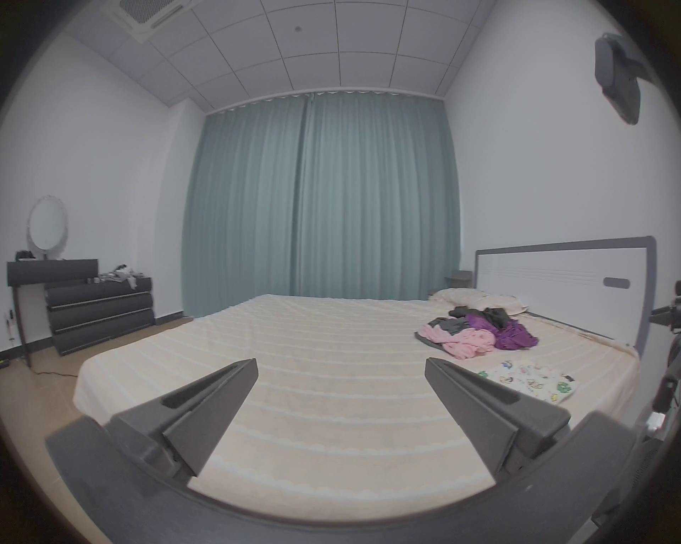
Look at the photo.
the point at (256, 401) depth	0.33 m
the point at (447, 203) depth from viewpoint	1.77 m
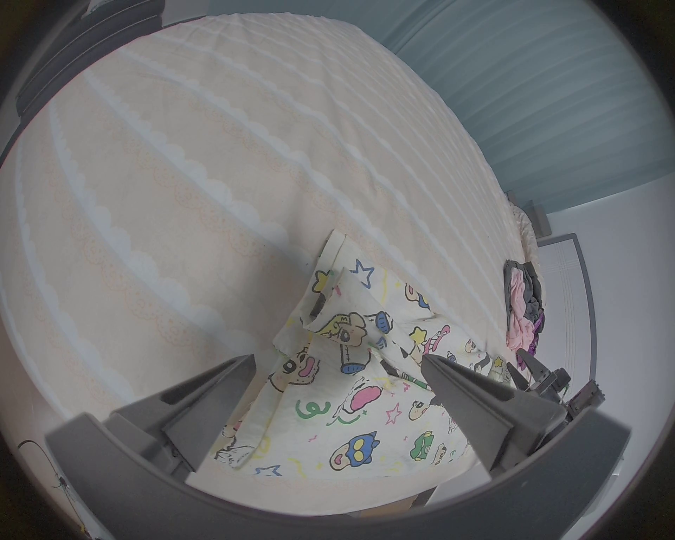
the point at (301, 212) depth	0.15 m
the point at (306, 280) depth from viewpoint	0.14 m
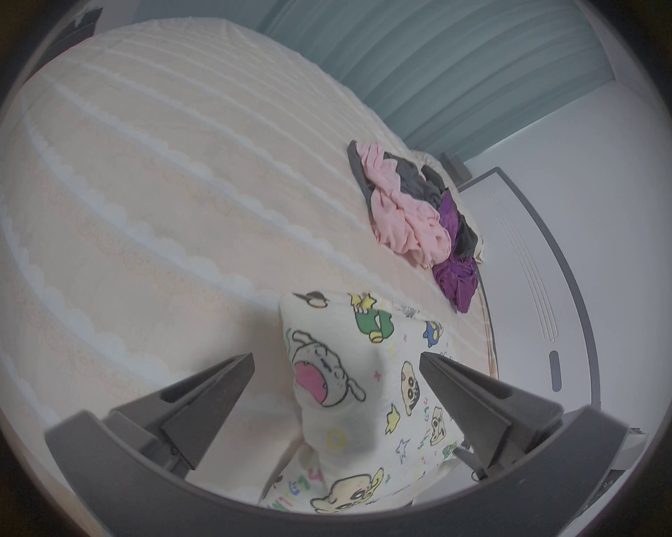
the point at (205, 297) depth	0.11 m
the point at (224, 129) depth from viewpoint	0.16 m
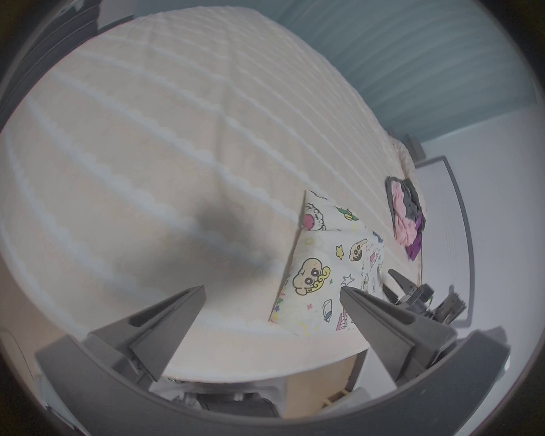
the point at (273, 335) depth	0.16 m
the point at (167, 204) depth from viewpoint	0.13 m
